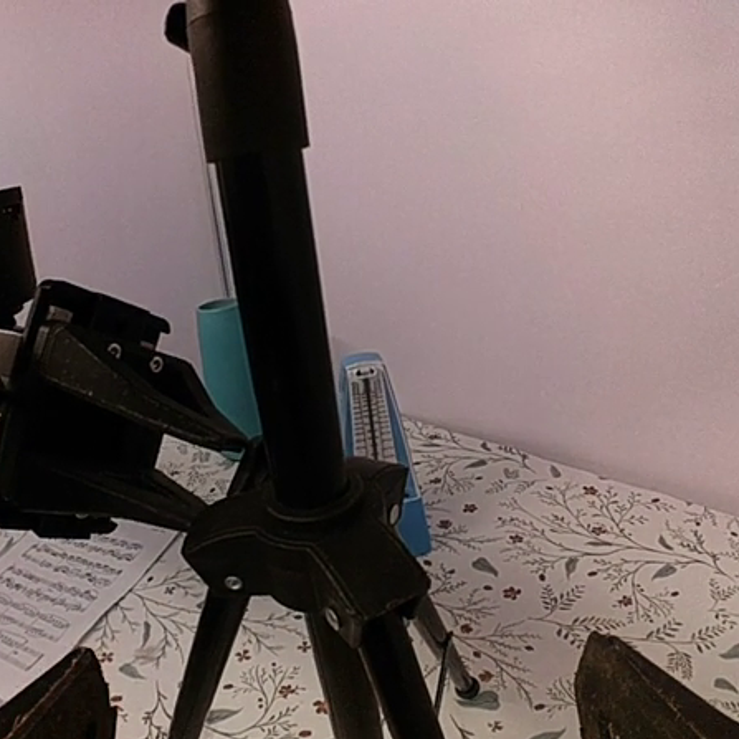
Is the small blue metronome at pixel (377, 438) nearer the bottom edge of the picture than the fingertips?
No.

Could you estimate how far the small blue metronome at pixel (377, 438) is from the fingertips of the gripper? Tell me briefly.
43.3 centimeters from the fingertips.

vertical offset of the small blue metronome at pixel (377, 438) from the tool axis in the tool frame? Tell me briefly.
It's 17.4 centimeters down.

